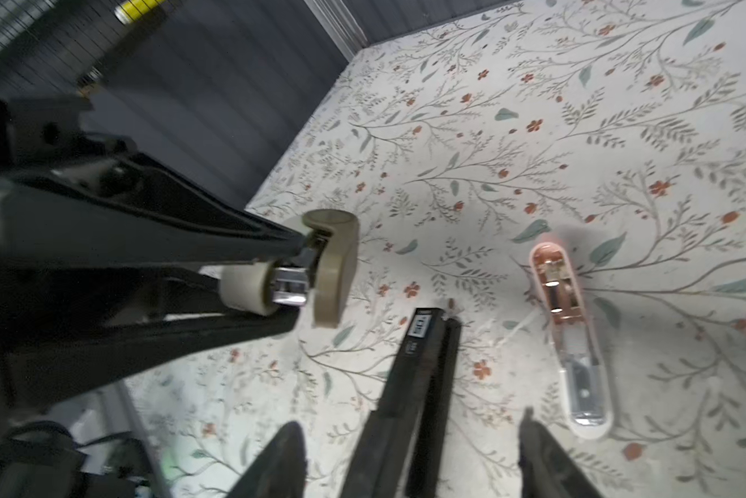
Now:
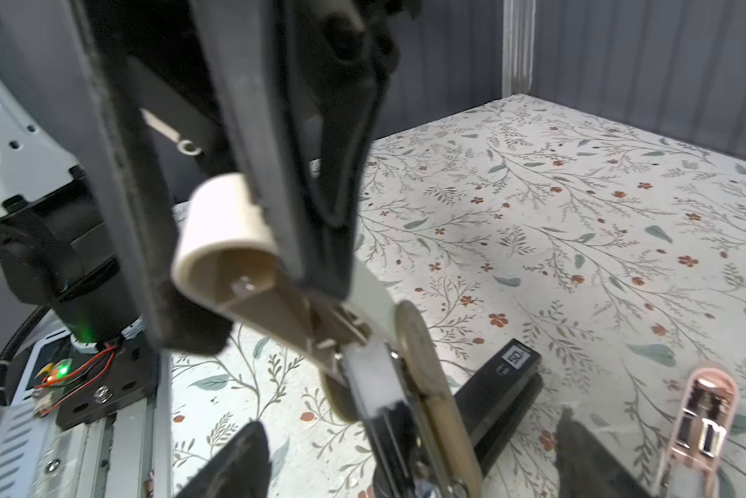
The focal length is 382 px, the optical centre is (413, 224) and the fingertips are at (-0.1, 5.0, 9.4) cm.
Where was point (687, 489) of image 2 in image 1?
[577, 342]
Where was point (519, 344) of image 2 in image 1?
[420, 311]
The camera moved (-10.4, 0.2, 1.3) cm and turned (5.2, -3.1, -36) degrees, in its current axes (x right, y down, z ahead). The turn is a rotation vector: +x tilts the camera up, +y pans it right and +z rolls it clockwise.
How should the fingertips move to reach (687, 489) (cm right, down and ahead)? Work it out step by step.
Same point in image 1: (577, 342)
Lens distortion: small
With the camera's turn undone = (577, 342) rotated by (-5.2, 3.1, 36) degrees = (489, 468)
Parallax in x = 489 - 687 = -198 px
Pixels from centre = 489 - 413 = 76 px
Depth = (focal length × move right - pixels from centre × move ahead) / parallax = (382 × (-10.4) - 76 × 1.3) / (-198) = (-3972.8 - 98.8) / (-198) = -4071.6 / (-198) = 20.6 cm
Right of the camera ≈ 14.9 cm
Down from the camera ≈ 13.4 cm
From the fingertips = (right, down, depth) - fingertips = (14.9, 13.4, 20.6) - (-0.1, 5.0, 9.4) = (15.0, 8.4, 11.2) cm
Between the fingers? no
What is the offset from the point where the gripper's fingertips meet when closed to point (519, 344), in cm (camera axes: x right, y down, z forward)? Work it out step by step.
Same point in image 1: (420, 311)
Lens distortion: small
With the camera's turn undone = (420, 311) rotated by (-5.2, 3.1, 36) degrees = (375, 339)
Parallax in x = 375 - 519 = -144 px
Pixels from centre = 375 - 413 = -38 px
Depth = (focal length × move right - pixels from centre × move ahead) / parallax = (382 × (-10.4) - (-38) × 1.3) / (-144) = (-3972.8 - (-49.4)) / (-144) = -3923.4 / (-144) = 27.2 cm
Right of the camera ≈ 7.5 cm
Down from the camera ≈ 8.0 cm
From the fingertips = (right, down, depth) - fingertips = (7.5, 8.0, 27.2) - (-0.1, 5.0, 9.4) = (7.6, 3.0, 17.8) cm
Between the fingers? no
